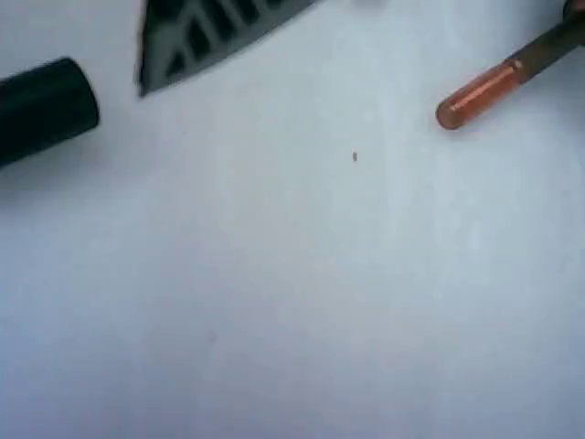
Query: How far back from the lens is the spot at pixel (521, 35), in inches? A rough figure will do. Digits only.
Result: 7
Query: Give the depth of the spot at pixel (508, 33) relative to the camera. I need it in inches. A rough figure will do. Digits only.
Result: 7
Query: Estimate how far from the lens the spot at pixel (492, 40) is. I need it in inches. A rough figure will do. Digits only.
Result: 8
